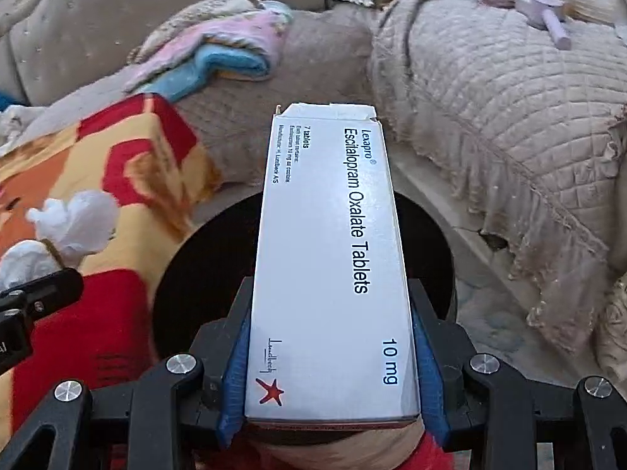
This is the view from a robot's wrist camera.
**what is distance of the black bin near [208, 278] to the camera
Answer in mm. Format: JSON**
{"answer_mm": 292}

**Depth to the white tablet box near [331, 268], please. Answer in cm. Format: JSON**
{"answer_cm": 10.8}

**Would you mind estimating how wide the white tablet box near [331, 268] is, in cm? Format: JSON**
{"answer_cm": 4.3}

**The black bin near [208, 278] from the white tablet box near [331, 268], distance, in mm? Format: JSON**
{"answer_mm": 211}

